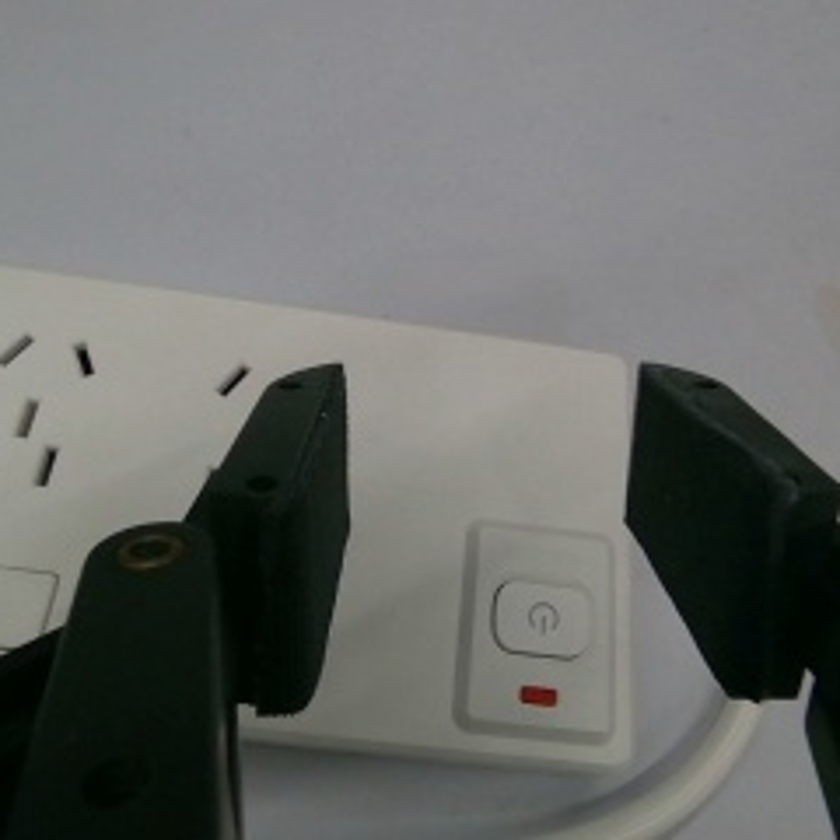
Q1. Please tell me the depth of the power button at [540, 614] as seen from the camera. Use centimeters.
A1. approximately 14.0cm

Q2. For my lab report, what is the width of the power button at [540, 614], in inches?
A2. approximately 0.5in

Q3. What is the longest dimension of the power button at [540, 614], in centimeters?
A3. approximately 1.8cm

